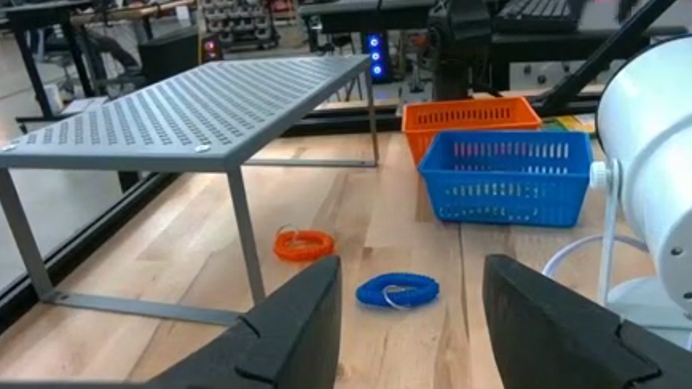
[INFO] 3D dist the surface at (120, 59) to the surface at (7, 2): 79 centimeters.
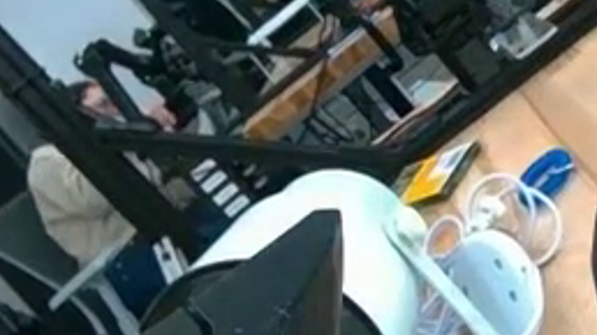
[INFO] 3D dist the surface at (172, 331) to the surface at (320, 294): 2 centimeters.
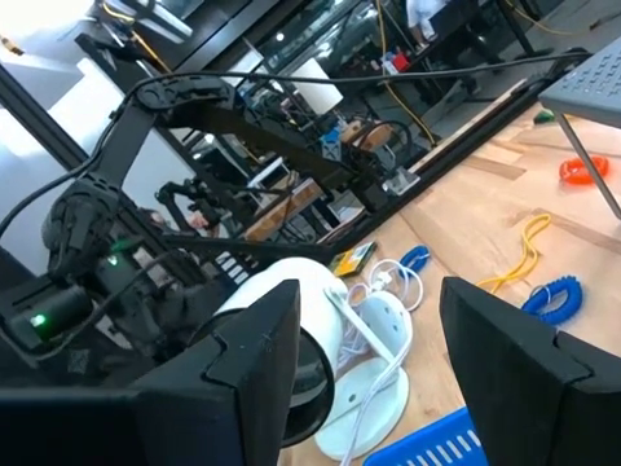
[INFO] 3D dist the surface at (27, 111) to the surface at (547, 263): 77 centimeters.
